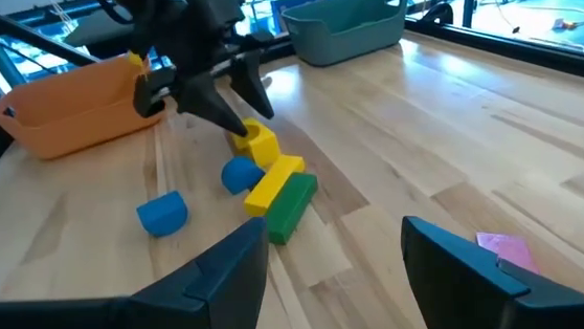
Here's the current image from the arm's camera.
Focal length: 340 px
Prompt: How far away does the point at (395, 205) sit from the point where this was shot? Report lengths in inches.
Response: 10.9

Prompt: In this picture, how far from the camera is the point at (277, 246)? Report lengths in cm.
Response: 26.7

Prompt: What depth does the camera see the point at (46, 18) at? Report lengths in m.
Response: 2.633

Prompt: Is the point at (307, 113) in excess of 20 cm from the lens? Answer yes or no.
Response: yes

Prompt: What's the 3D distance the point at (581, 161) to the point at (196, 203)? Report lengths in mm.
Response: 343

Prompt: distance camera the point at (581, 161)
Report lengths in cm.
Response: 27.4

